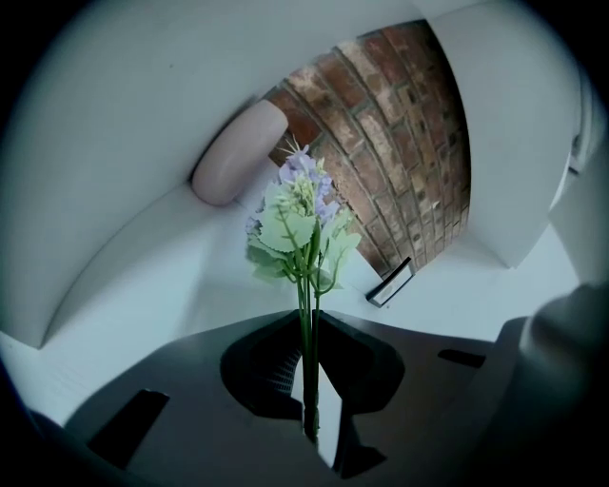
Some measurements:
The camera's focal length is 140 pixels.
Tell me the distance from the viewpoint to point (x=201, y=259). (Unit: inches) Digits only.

3.9

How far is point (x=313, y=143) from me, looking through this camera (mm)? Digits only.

238

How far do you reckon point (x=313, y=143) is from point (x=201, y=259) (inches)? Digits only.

10.2

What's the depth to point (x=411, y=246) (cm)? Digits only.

49.2

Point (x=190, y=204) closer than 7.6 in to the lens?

yes

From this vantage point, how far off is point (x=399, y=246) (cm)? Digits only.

47.5

